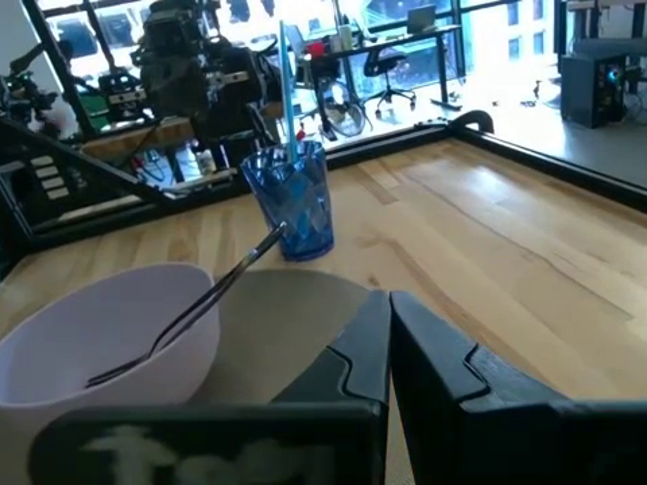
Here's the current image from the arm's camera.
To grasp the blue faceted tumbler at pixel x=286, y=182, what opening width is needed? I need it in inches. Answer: 2.8
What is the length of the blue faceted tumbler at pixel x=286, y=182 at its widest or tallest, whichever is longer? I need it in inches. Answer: 5.0
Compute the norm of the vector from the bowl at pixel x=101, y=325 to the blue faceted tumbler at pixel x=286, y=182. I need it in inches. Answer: 8.0
